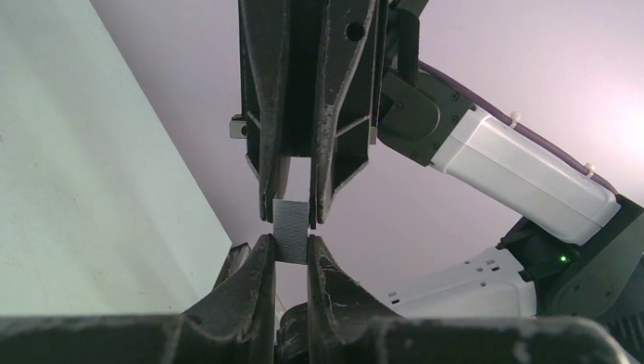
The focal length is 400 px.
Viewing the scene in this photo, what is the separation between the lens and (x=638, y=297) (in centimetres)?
50.6

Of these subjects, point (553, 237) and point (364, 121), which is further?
point (553, 237)

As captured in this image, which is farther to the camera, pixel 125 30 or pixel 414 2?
pixel 125 30

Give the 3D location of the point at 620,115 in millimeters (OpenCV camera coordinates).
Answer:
(467, -104, 658)

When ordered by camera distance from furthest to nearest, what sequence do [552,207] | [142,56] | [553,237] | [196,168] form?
[196,168] → [142,56] → [553,237] → [552,207]

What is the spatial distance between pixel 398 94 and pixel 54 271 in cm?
28.5

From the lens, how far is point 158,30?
0.618m

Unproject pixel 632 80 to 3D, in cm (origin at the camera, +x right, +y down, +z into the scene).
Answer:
(47.3, -15.5, 64.4)

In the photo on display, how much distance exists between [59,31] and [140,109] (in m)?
0.142

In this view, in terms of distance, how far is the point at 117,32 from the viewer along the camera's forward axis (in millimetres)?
614

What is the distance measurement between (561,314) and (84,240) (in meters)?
0.435

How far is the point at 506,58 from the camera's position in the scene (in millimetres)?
628

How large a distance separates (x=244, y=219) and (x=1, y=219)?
1.536 ft

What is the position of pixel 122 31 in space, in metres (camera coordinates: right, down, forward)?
(-0.315, -0.237, 0.614)

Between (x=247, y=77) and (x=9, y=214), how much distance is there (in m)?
0.220

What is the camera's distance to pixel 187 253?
0.505m

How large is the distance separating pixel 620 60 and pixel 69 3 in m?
0.792

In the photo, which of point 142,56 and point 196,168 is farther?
point 196,168

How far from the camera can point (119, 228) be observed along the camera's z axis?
1.281 ft

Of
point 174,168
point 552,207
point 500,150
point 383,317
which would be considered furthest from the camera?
point 174,168

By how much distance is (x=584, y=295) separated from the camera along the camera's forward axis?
1.212ft

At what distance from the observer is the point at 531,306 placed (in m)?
0.382

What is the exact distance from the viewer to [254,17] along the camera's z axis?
16.7cm
